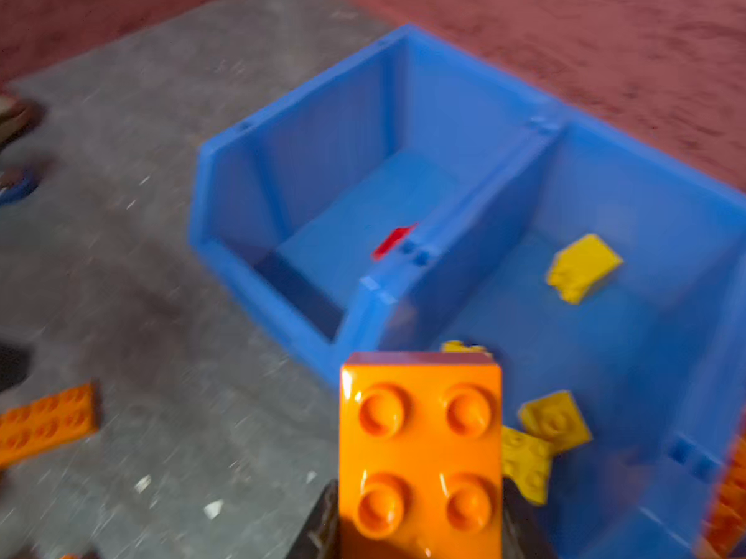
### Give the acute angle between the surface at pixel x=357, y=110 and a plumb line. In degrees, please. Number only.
3

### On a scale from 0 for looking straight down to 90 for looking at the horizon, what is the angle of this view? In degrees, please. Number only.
33

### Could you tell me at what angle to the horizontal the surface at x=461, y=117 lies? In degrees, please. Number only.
89

